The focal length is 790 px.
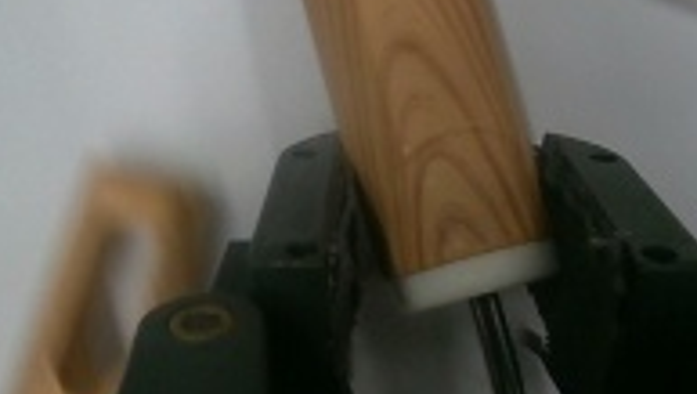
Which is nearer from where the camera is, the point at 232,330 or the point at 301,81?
the point at 232,330

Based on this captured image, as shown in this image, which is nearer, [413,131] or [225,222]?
[413,131]

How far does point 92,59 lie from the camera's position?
0.373 ft

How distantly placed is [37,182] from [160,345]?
0.057m

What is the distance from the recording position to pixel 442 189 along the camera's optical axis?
0.281 ft

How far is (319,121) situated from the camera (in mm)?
115

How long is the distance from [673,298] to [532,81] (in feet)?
0.183

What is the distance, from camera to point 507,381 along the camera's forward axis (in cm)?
10.1

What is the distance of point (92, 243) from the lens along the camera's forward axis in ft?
0.323

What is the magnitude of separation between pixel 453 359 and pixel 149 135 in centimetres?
5.3

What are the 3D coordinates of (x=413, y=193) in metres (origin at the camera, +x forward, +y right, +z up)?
(0.086, 0.007, 0.000)

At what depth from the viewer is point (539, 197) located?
0.088 meters

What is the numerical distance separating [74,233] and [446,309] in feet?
0.162

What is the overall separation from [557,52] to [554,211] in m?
0.040

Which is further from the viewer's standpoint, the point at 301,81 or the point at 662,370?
the point at 301,81

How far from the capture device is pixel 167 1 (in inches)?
4.52

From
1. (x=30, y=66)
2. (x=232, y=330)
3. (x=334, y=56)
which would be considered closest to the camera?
(x=232, y=330)

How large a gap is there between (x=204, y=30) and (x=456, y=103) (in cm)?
4.6

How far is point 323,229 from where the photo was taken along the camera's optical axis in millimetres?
76

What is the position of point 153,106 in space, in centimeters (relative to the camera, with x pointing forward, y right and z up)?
(11.4, -2.8, 1.3)

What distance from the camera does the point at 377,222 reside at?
3.56 inches

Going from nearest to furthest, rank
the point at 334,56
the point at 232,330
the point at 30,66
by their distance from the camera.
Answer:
the point at 232,330 → the point at 334,56 → the point at 30,66

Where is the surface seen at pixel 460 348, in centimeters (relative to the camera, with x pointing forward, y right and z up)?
(10.9, 1.6, -2.1)
